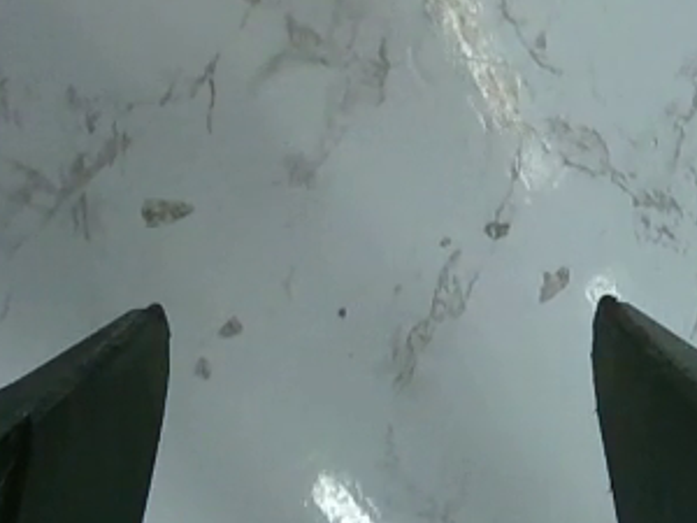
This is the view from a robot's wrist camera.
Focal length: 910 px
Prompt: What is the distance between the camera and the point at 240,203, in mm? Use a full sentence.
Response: In this image, the depth of the point at 240,203 is roughly 207 mm.

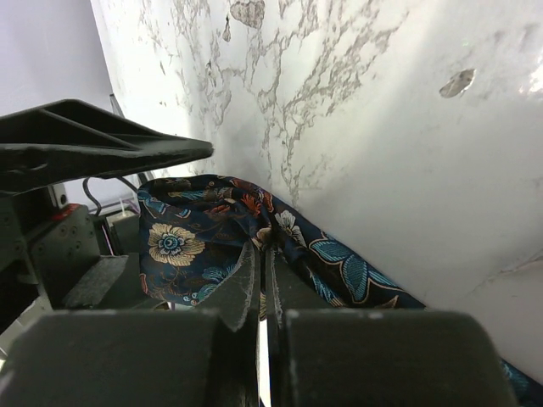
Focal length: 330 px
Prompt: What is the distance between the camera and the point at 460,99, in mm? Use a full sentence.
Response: In this image, the depth of the point at 460,99 is roughly 64 mm.

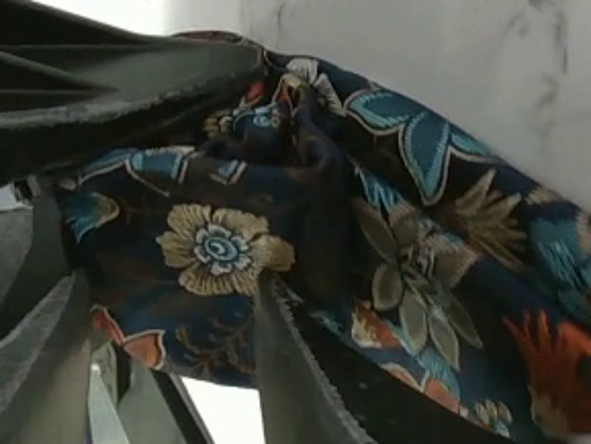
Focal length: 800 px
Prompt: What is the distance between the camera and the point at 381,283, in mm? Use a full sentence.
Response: In this image, the depth of the point at 381,283 is roughly 148 mm.

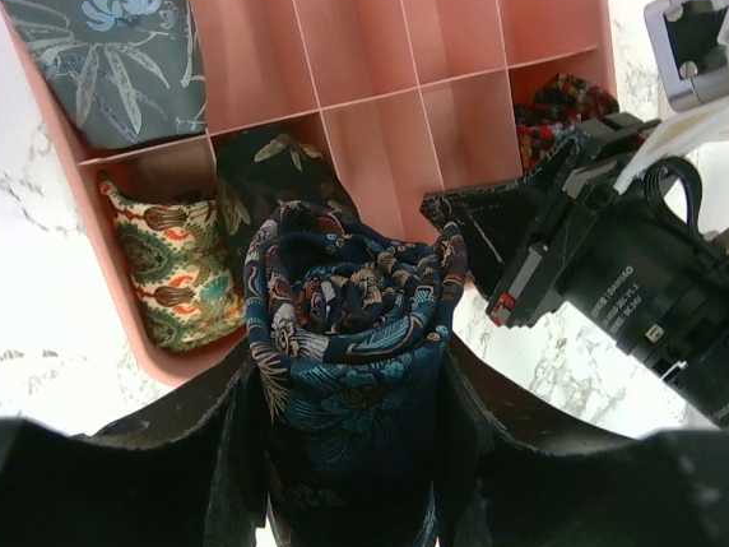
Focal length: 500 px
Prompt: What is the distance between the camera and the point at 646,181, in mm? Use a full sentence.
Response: In this image, the depth of the point at 646,181 is roughly 200 mm.

